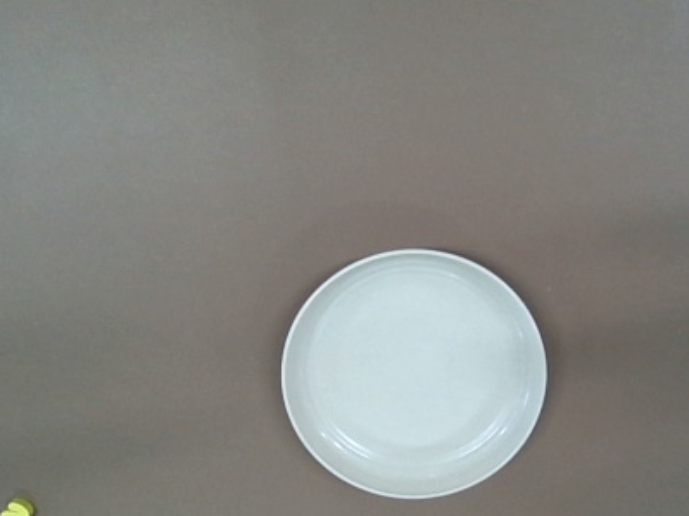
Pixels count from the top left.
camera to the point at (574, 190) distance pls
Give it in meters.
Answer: 0.478 m
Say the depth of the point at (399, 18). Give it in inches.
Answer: 18.5 in
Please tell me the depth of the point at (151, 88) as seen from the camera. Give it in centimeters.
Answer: 49.4 cm
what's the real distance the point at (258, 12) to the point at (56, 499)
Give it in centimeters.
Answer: 41.9 cm
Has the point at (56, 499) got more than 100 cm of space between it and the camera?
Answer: No
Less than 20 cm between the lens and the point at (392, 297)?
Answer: No
